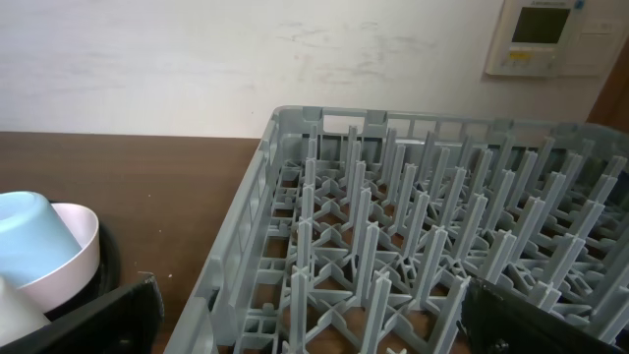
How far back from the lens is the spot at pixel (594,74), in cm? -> It's about 58.0 centimeters away.
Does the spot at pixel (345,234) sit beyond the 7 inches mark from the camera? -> Yes
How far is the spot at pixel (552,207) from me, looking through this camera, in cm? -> Its depth is about 41.9 centimeters.
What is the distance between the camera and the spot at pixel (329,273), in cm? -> Depth: 30.5 centimeters.
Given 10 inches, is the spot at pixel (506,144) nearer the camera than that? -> No
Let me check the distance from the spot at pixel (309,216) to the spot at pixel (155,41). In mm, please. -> It comes to 435 millimeters.
